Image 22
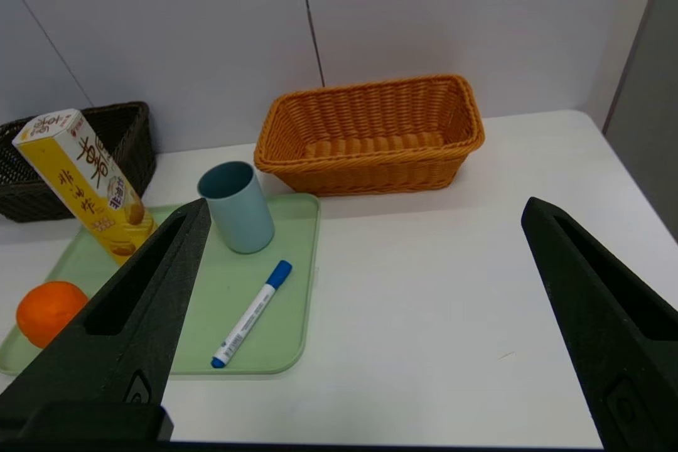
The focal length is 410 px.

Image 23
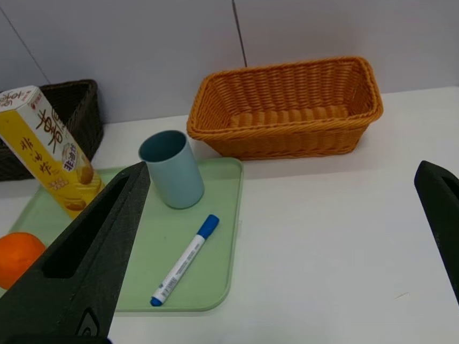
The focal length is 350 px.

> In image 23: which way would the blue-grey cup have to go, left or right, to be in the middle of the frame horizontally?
right
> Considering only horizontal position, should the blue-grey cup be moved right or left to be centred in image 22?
right
